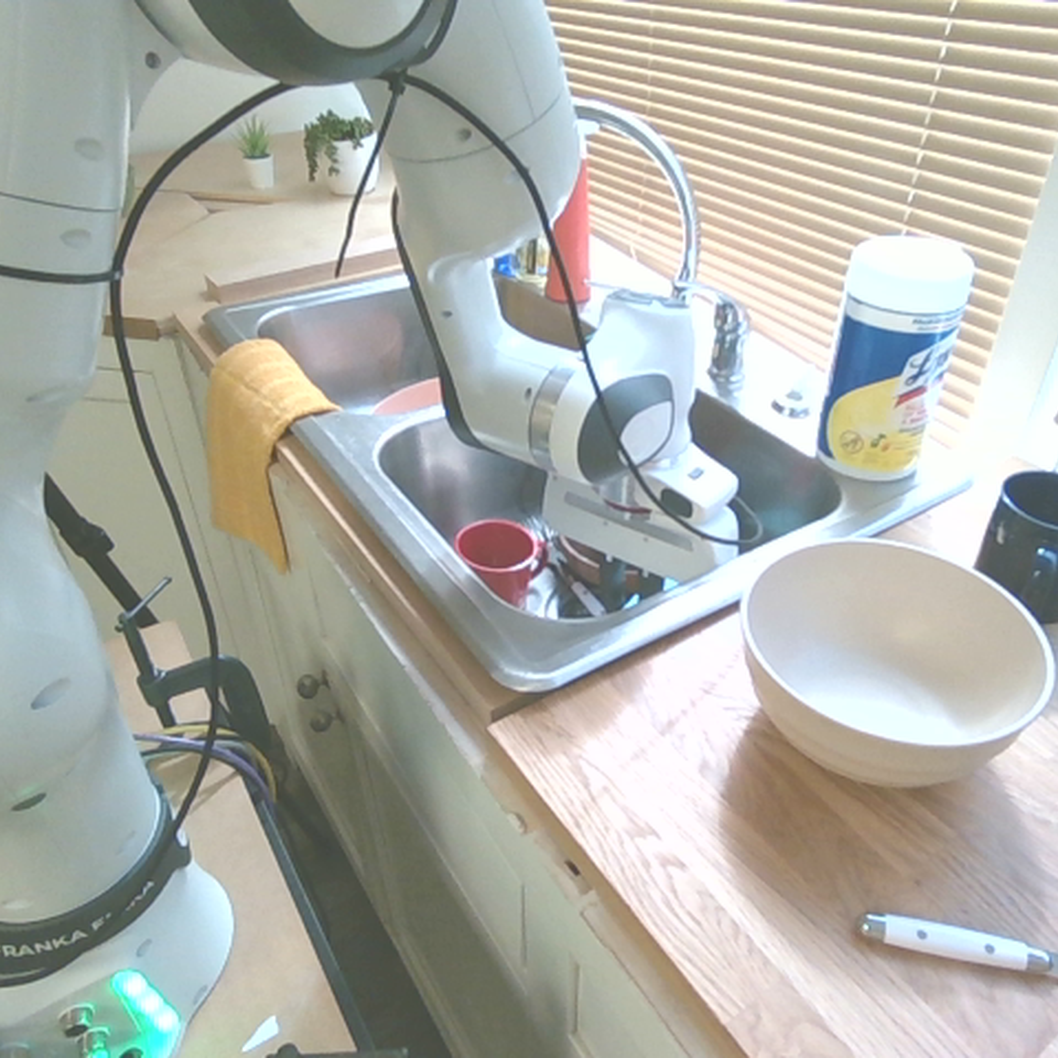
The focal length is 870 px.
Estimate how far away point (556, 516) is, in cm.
85.4
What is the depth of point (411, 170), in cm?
47.2
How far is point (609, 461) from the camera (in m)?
0.64
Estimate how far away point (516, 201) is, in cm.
47.7
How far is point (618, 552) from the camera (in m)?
0.82
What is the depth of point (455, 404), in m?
0.69
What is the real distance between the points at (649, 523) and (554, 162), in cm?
37.7
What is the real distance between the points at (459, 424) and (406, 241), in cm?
17.4
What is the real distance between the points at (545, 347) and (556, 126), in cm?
22.7
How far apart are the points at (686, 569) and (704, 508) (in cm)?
7.8
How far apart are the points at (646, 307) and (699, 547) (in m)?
0.21
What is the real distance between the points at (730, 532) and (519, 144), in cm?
40.2
